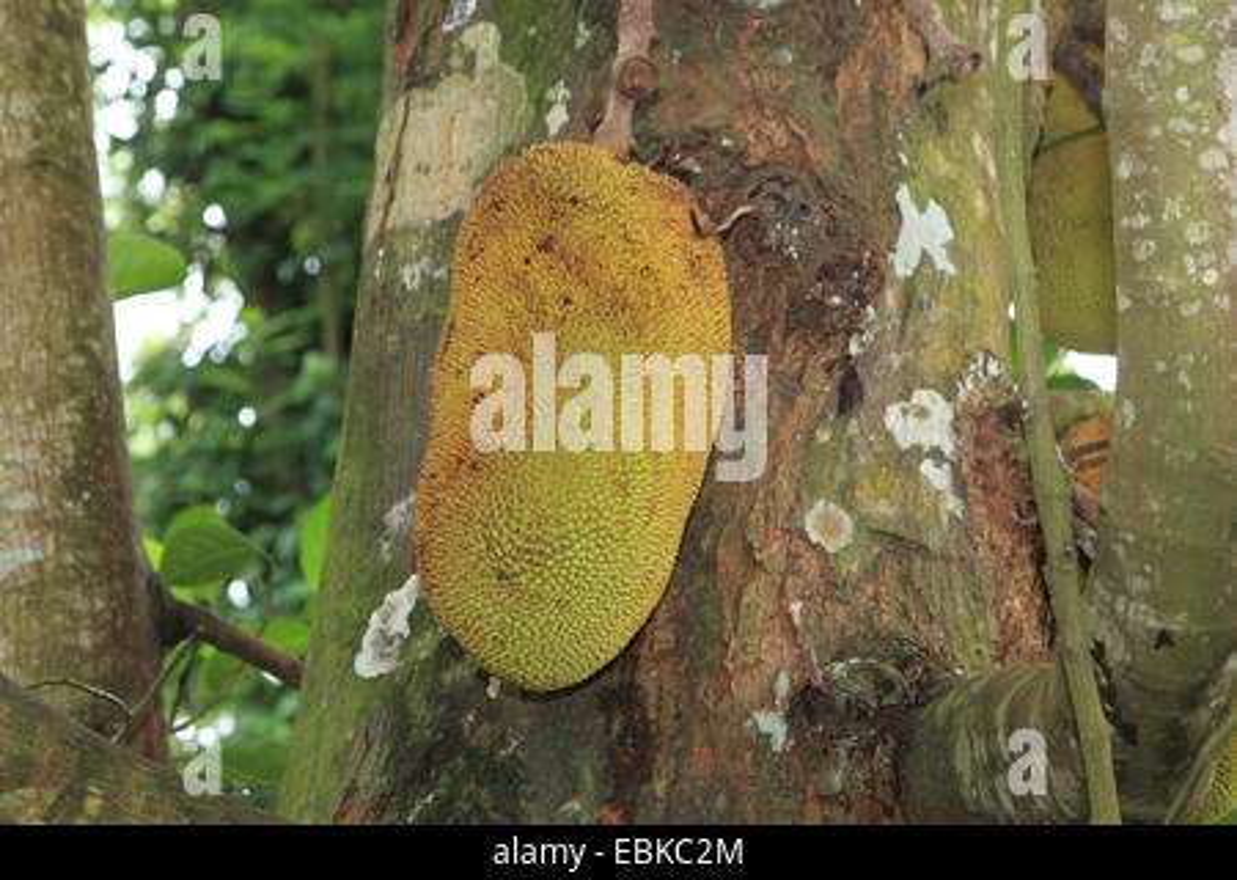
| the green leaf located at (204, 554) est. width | 0.06 m |
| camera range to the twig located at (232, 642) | 1.94 m |
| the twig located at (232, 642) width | 0.03 m |
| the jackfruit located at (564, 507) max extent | 0.39 m |
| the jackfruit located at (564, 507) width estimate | 0.20 m |
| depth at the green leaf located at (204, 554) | 2.11 m |
